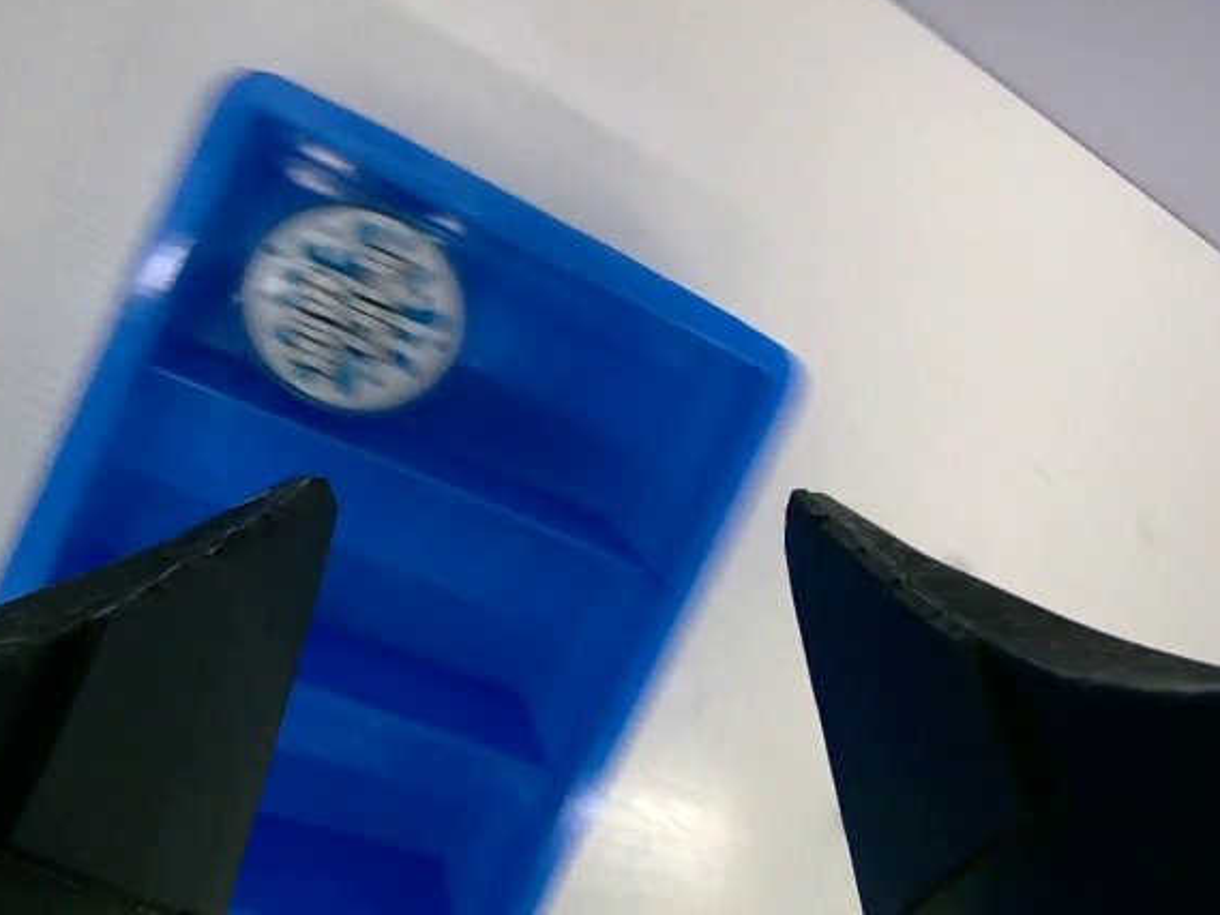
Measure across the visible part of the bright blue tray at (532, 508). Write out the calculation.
Actual size ≈ 20.2 cm
Opposite edges: (80, 408), (643, 681)
Apparent size = sqrt((643 - 80)^2 + (681 - 408)^2) = 626 px
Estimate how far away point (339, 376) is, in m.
0.251
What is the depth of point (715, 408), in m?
0.312
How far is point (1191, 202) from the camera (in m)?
0.400
